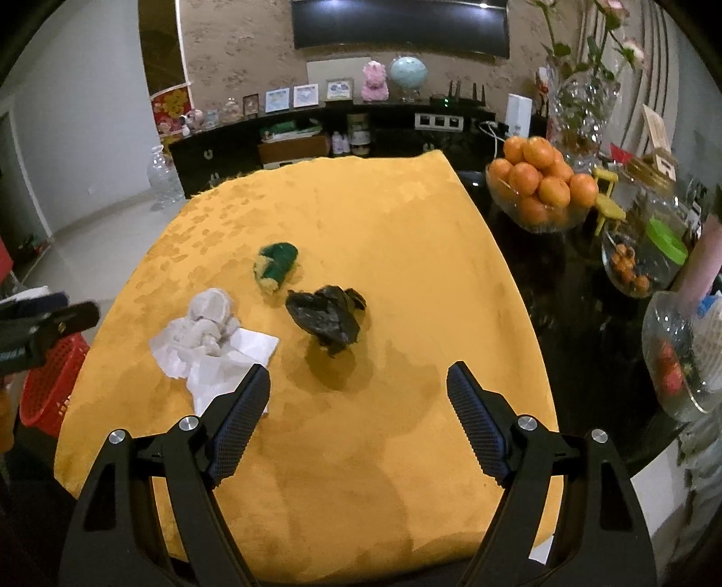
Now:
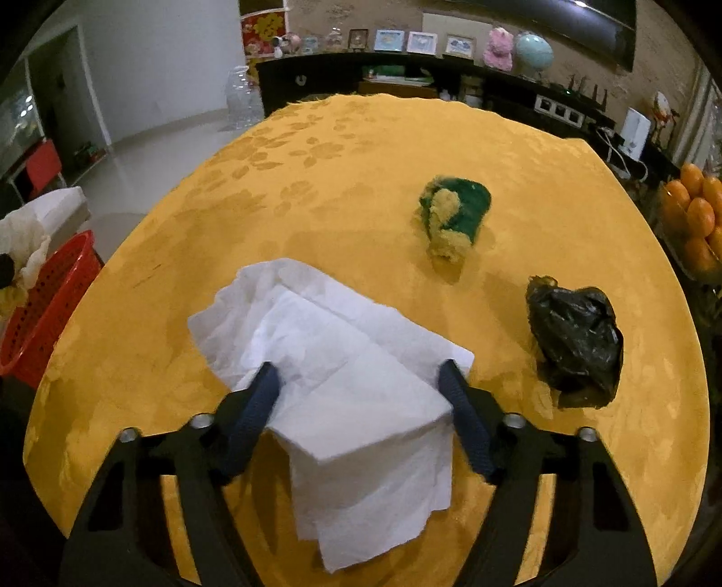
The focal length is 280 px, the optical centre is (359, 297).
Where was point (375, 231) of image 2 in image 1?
[236, 288]
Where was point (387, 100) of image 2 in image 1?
[261, 177]
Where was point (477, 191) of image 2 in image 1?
[284, 249]
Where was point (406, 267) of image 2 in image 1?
[249, 304]
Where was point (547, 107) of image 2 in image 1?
[427, 122]
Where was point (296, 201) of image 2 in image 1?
[197, 280]
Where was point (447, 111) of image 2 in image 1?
[309, 172]
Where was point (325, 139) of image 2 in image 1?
[213, 229]
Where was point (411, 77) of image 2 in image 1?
[302, 129]
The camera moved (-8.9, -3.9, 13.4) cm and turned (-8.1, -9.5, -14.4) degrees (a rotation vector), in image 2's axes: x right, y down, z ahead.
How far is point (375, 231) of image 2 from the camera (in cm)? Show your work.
Same point in image 1: (236, 288)
Lens distortion: too large to triangulate
Depth by eye ~ 17.7 cm
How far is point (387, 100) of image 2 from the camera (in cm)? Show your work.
Same point in image 1: (261, 177)
Lens distortion: too large to triangulate
Depth by eye ~ 38.7 cm
